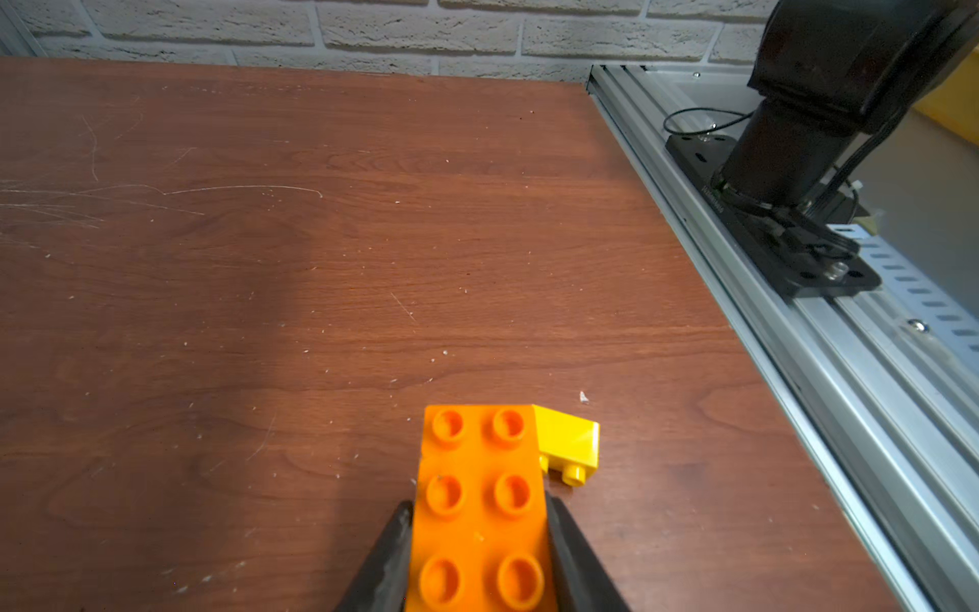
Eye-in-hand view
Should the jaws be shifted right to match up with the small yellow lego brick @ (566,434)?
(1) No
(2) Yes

(2)

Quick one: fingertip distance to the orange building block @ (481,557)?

1.7 cm.

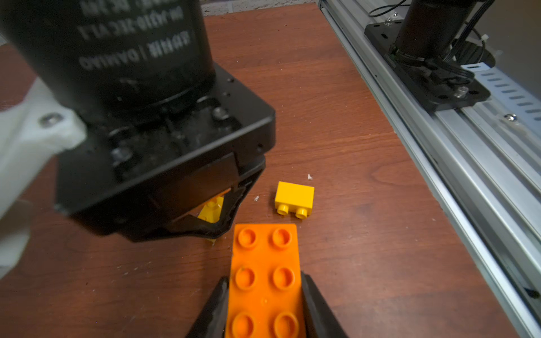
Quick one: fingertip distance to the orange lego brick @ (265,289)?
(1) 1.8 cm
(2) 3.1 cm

(1)

